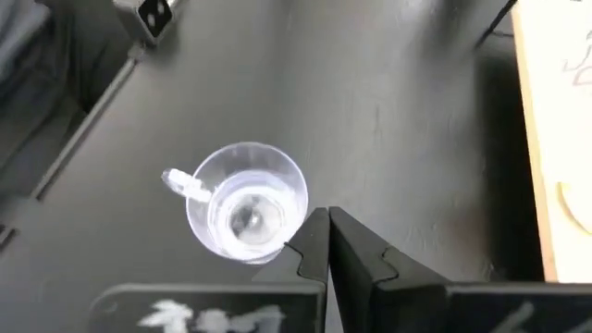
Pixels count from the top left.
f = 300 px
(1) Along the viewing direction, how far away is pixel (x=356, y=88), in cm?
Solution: 30.9 centimetres
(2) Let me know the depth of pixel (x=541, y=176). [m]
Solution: 0.235 metres
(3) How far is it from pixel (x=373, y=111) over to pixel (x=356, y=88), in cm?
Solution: 3.1 centimetres
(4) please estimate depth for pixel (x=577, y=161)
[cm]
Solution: 23.6 centimetres
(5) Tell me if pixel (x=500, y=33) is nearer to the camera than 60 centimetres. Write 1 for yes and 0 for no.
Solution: 1
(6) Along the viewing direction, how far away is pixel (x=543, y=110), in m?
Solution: 0.255 metres
